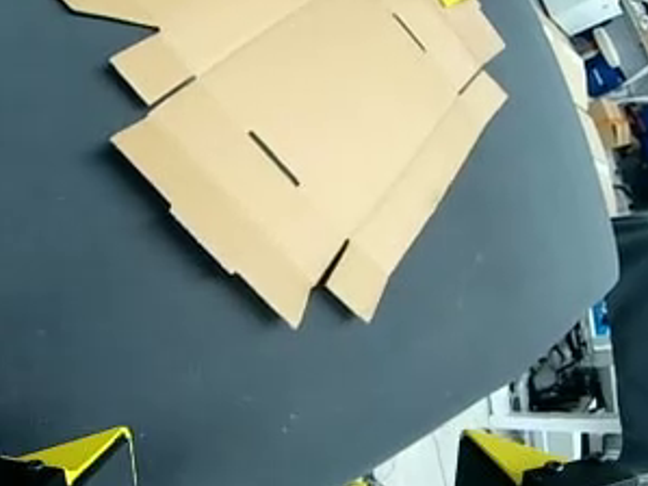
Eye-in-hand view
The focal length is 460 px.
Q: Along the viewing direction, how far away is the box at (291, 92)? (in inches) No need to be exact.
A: 11 inches
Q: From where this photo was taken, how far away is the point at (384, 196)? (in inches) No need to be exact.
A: 12 inches
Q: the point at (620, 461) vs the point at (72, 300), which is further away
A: The point at (620, 461)
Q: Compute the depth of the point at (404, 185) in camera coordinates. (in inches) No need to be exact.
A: 13 inches
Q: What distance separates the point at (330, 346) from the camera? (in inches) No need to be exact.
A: 11 inches
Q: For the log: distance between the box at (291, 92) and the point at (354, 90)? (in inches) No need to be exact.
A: 2 inches
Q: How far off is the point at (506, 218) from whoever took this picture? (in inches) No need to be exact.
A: 17 inches
